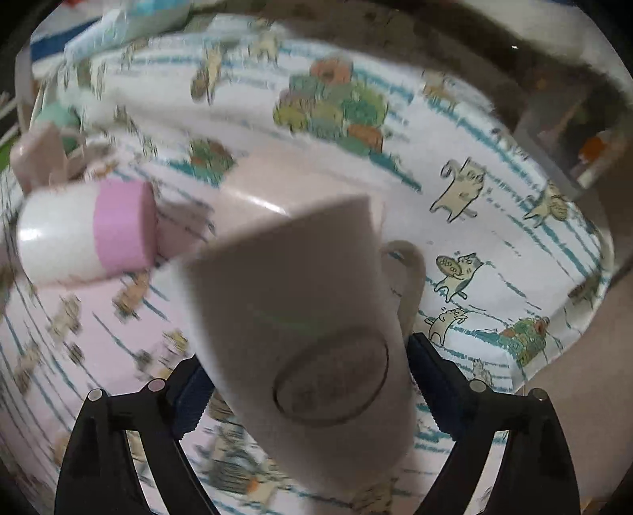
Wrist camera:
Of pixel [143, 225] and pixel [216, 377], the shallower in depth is pixel [216, 377].
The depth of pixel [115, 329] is 12.3 centimetres.
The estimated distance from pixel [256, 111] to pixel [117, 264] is 14.0 centimetres.
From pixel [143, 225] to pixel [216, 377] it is 11.2 centimetres.
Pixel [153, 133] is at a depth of 20.0 centimetres.
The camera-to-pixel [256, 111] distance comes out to 14.4 centimetres.
